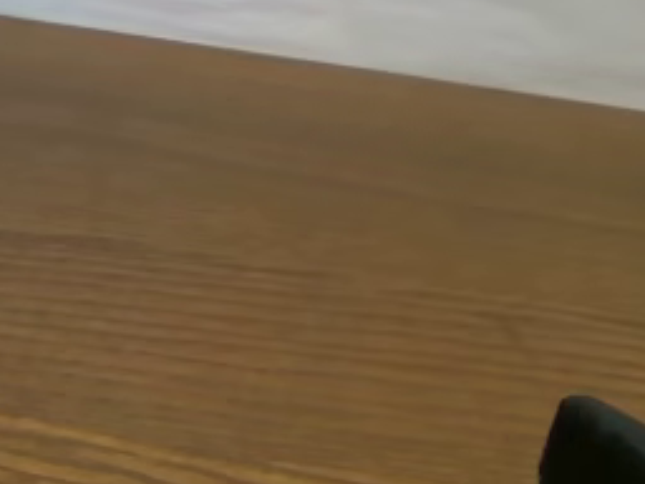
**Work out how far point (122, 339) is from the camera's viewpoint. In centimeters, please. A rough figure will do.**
Point (122, 339) sits about 35 centimeters away.

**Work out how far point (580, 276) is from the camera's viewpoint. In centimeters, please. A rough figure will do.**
Point (580, 276) sits about 47 centimeters away.

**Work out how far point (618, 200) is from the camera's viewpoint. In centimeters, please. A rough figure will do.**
Point (618, 200) sits about 55 centimeters away.

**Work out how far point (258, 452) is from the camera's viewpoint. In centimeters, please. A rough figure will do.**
Point (258, 452) sits about 32 centimeters away.

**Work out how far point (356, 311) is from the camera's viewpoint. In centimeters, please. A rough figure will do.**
Point (356, 311) sits about 41 centimeters away.

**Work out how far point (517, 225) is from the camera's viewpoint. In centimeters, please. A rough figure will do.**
Point (517, 225) sits about 50 centimeters away.

